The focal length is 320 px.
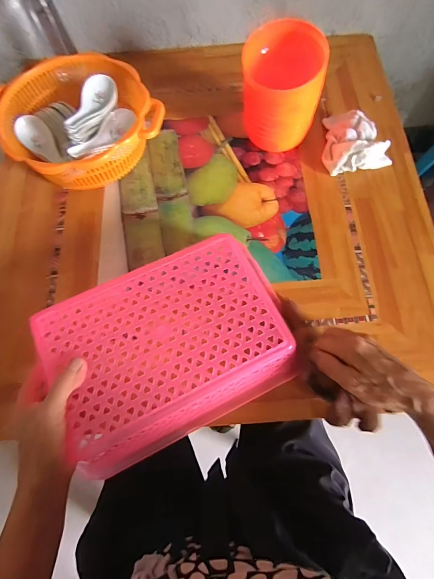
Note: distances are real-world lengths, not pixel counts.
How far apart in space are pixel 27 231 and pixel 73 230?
74 mm

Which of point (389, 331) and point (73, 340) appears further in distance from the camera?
point (389, 331)

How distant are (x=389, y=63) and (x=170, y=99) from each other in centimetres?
46.9

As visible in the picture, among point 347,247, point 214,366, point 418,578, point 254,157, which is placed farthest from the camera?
point 418,578

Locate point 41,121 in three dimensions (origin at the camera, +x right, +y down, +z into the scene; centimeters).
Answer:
(-27.2, -26.0, 49.0)

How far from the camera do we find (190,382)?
1.069 feet

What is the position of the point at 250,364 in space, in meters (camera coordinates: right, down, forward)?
(0.035, 0.080, 0.336)

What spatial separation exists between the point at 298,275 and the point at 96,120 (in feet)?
1.227

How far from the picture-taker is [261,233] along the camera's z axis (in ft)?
1.549

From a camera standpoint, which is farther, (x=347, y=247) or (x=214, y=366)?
(x=347, y=247)

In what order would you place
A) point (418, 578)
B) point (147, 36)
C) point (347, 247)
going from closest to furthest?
point (347, 247)
point (147, 36)
point (418, 578)

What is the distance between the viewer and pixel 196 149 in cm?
53.0

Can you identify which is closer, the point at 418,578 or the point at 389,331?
the point at 389,331

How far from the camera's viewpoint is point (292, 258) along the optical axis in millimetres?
457

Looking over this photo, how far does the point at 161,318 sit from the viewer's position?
0.350 meters

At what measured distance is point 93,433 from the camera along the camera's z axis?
309mm

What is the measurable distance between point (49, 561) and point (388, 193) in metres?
0.602

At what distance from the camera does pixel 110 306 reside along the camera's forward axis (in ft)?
1.165

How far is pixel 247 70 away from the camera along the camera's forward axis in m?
0.412

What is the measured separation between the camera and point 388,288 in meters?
0.437

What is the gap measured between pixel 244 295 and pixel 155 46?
0.549m

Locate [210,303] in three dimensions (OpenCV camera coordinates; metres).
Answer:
(-0.007, 0.016, 0.356)

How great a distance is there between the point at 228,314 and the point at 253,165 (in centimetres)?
28.4
